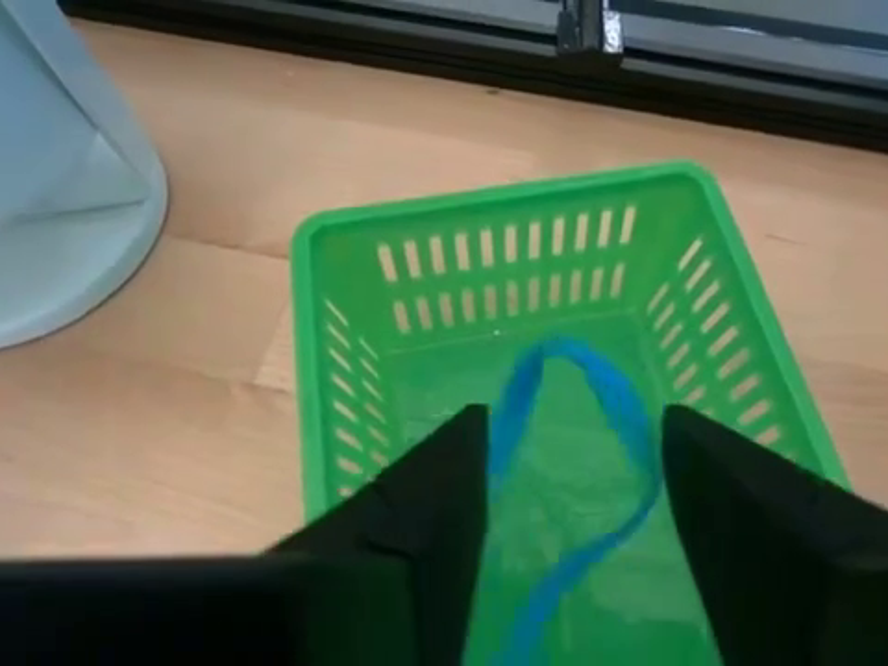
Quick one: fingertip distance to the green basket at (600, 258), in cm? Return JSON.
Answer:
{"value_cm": 8.8}
